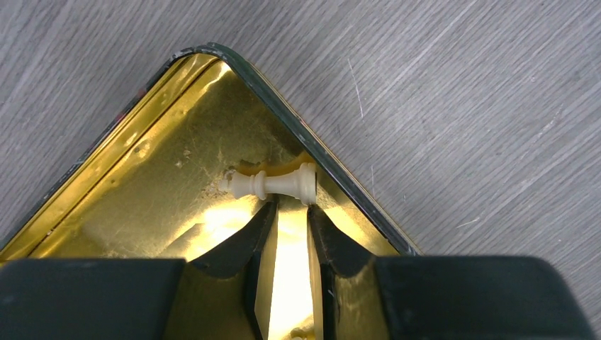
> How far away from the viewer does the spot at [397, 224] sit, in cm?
Roughly 16.3cm.
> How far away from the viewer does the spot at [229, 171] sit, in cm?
Roughly 15.0cm.
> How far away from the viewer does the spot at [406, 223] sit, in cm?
Roughly 16.4cm.
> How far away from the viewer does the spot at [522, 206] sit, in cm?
Roughly 16.2cm.
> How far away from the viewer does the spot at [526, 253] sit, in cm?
Roughly 17.1cm.
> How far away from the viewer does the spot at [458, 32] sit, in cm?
Roughly 13.6cm.
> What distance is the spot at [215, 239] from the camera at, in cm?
Its depth is about 16.1cm.
